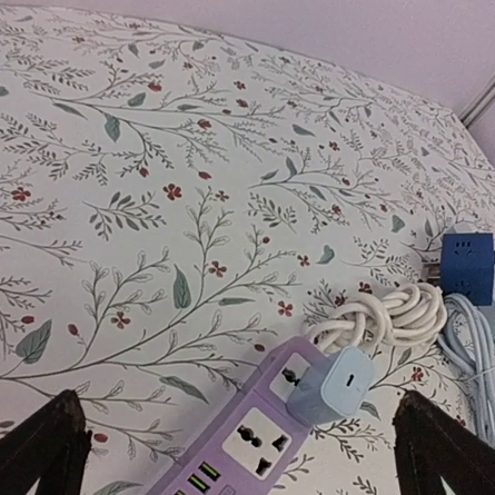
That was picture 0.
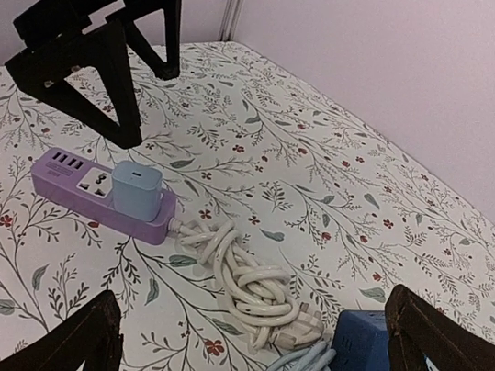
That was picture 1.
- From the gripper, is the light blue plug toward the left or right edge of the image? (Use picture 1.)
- left
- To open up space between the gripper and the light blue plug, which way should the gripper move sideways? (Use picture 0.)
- left
